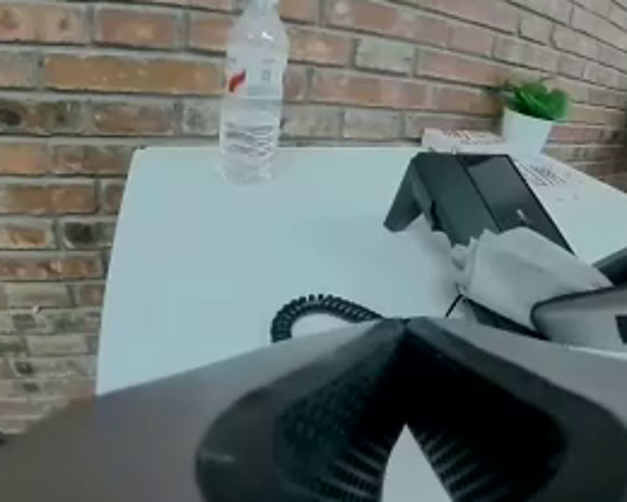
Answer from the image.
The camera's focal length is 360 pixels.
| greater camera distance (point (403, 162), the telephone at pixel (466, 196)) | point (403, 162) |
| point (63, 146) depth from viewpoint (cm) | 46 |
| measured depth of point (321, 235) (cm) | 37 |
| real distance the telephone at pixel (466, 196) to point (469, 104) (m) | 0.45 |
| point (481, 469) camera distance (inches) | 3 |
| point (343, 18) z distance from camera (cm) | 46 |
